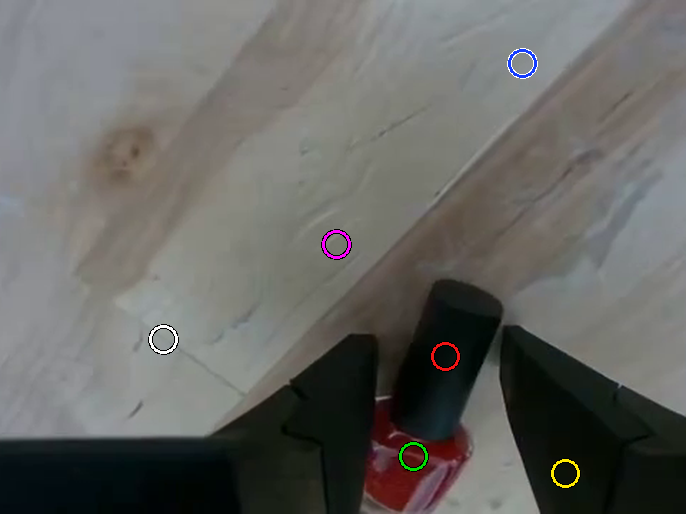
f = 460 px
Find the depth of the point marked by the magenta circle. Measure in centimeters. 10.4 centimetres
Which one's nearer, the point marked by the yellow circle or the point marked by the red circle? the point marked by the yellow circle
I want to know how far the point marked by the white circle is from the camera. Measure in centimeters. 11.6 centimetres
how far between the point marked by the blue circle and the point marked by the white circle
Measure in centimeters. 10.1 centimetres
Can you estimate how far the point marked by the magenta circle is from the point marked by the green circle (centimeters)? 5.0 centimetres
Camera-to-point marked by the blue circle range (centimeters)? 8.8 centimetres
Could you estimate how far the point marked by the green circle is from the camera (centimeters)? 10.1 centimetres
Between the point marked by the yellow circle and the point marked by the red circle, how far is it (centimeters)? 3.3 centimetres
